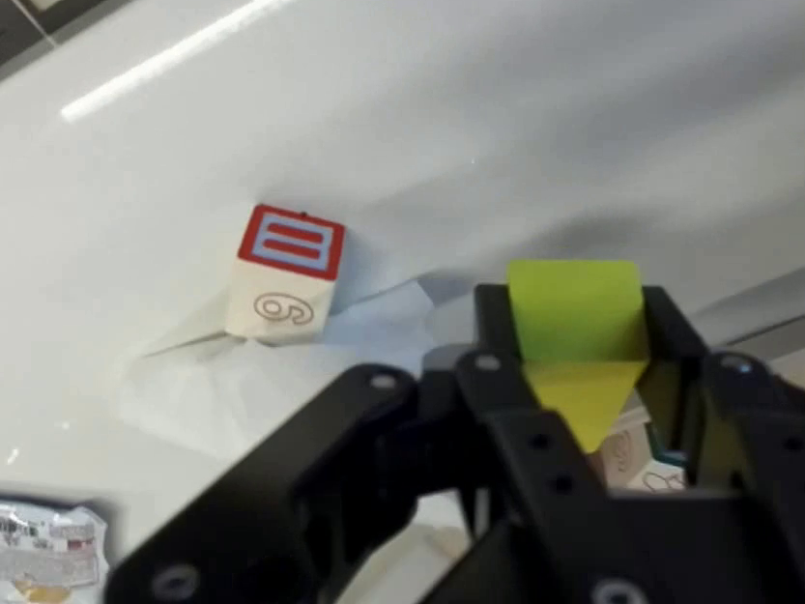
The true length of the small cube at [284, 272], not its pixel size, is 1.6 inches.
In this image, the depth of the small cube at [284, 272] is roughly 7.9 inches.
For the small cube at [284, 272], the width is 1.1 inches.
